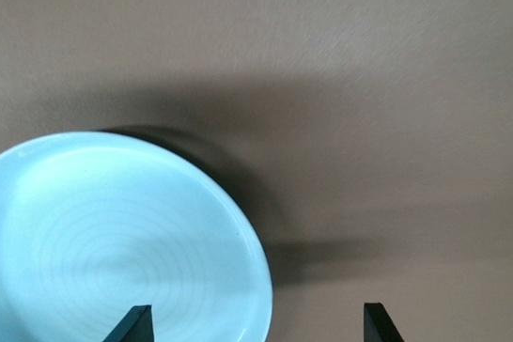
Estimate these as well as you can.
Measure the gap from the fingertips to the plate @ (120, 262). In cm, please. 10.5cm
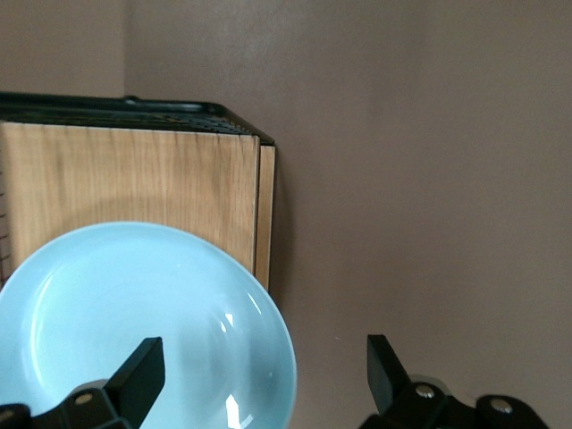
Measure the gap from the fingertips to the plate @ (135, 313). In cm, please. 9.1cm
